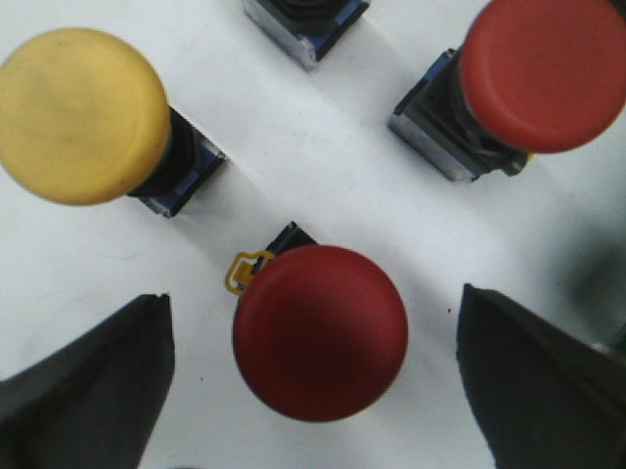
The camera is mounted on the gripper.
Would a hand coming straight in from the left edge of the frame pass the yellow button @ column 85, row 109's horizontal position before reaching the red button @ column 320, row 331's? yes
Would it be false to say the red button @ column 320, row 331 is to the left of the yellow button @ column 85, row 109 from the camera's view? yes
